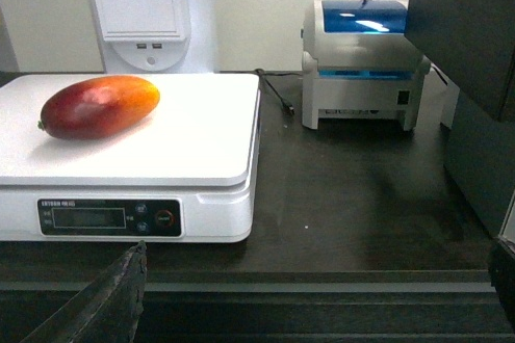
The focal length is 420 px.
In 3D, how far are the fingertips from the glossy dark red oval mango seen at (96, 107)?
A) 100 centimetres
B) 35 centimetres
C) 21 centimetres
D) 59 centimetres
=> B)
What's the lateral misalignment of the scale seen at (52, 179) relative to the jaws?
A) 21 centimetres right
B) 21 centimetres left
=> B)
how much further forward from the jaw tips to the scale seen at (52, 179)
A) 12 centimetres
B) 89 centimetres
C) 45 centimetres
D) 23 centimetres
=> D)
